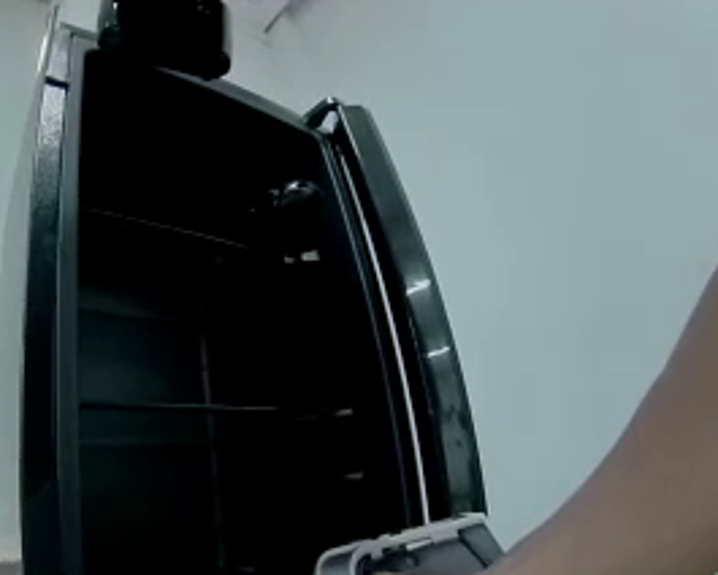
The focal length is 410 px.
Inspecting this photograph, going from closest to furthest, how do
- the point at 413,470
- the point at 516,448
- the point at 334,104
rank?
1. the point at 413,470
2. the point at 334,104
3. the point at 516,448

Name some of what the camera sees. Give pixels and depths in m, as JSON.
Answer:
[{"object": "fridge", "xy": [196, 378], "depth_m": 0.613}]

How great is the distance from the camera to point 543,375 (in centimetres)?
120.3

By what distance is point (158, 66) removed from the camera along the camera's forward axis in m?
0.42

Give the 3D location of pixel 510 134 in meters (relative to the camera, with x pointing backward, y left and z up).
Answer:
(-1.394, -0.494, 0.479)

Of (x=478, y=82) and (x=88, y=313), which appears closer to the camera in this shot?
(x=88, y=313)

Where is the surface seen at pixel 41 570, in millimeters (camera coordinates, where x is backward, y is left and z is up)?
(-128, 147, -142)

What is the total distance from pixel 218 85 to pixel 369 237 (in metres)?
0.26

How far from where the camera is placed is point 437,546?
0.24 m

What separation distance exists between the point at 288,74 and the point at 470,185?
2.913 ft

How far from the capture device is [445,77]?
156.8 cm

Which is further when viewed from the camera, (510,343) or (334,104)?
(510,343)

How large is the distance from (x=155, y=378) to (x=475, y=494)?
455 mm

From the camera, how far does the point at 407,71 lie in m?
1.67

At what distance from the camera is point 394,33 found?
1740 millimetres

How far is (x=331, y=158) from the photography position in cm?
57.3

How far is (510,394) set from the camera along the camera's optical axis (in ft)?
4.06

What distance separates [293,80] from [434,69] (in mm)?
572
